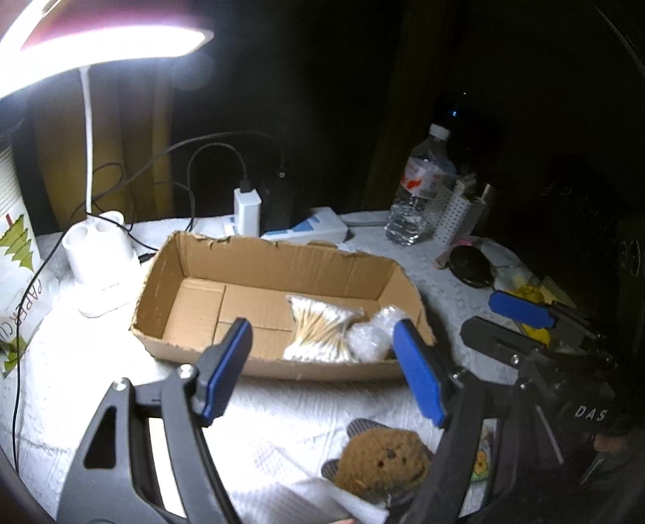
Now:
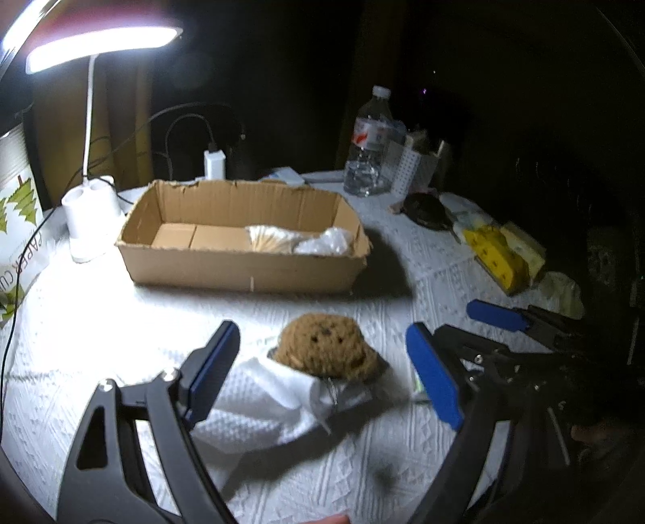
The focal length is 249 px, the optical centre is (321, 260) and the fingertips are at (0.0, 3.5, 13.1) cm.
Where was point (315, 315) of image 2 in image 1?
[380, 436]
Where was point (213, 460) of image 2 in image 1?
out of view
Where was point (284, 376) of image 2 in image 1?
[351, 506]
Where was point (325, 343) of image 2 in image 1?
[390, 466]
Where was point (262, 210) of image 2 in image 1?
[305, 274]
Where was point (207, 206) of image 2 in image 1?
[240, 265]
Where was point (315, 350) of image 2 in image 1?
[380, 475]
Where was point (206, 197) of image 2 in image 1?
[239, 256]
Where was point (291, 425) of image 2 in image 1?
out of view
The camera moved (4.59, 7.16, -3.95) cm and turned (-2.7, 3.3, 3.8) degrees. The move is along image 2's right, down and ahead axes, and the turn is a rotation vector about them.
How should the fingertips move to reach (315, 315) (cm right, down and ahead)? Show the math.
Same point in image 1: (380, 436)
Lens distortion: too large to triangulate
Estimated depth ≈ 18.5 cm
Right of the camera = (x − centre x) × depth / focal length = (315 − 321) × 18.5 / 249 = -0.4 cm
Down from the camera = (y − centre y) × depth / focal length = (315 − 260) × 18.5 / 249 = 4.1 cm
Offset = (right, down, depth) − fingertips = (-0.4, 4.1, 18.5) − (0.0, 3.5, 13.1) = (-0.4, 0.6, 5.4) cm
Between the fingers? no
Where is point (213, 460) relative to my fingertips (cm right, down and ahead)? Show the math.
Same point in image 1: out of view, so can't triangulate
Estimated depth ≈ 11.8 cm
Right of the camera ≈ -7.5 cm
Down from the camera ≈ 14.0 cm
Offset = (right, down, depth) − fingertips = (-7.5, 14.0, 11.8) − (0.0, 3.5, 13.1) = (-7.5, 10.5, -1.3) cm
Between the fingers? no
